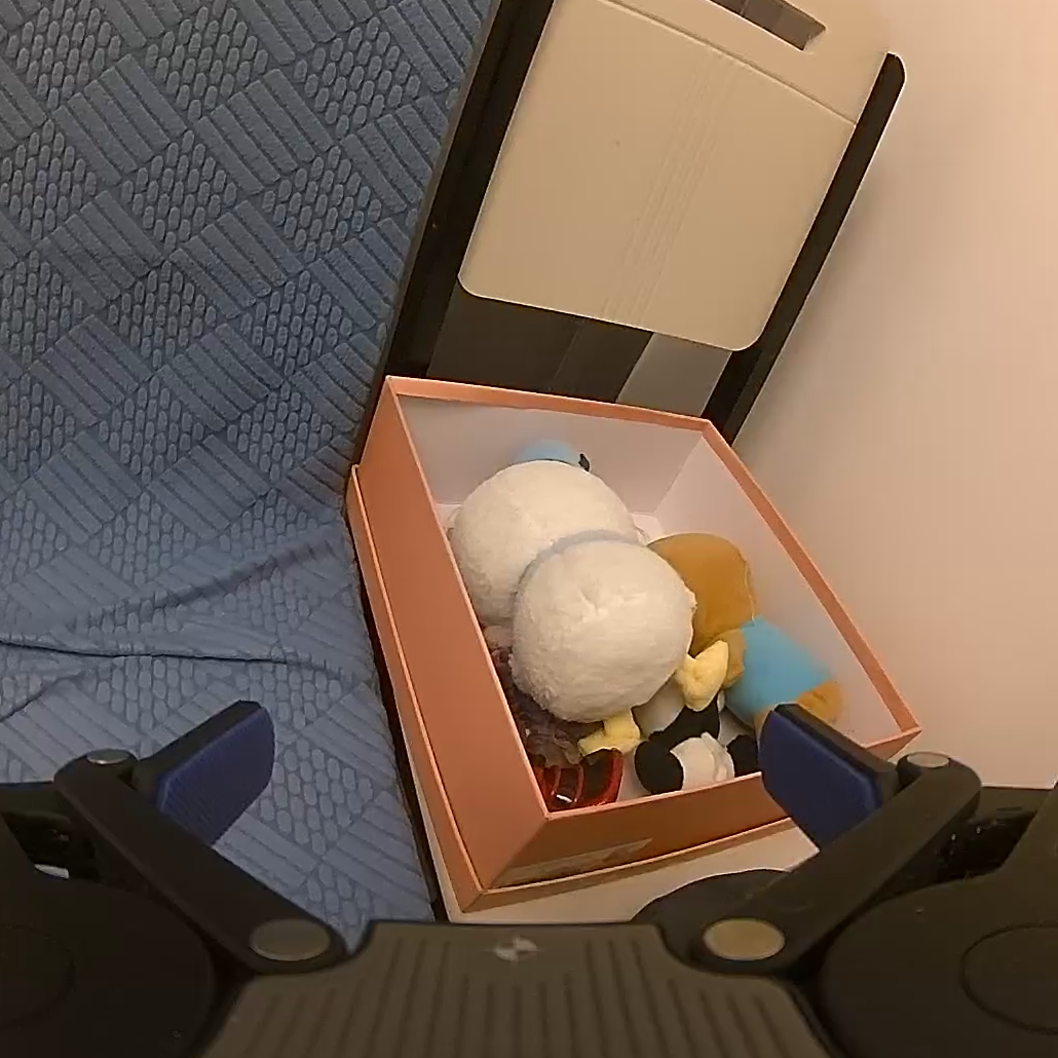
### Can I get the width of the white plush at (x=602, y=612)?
10.5 cm or so.

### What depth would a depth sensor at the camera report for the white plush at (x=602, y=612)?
The camera is 42.5 cm from the white plush at (x=602, y=612).

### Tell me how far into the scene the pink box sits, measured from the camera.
Approximately 60.4 cm.

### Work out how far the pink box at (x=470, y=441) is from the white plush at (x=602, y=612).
Straight line: 23.0 cm.

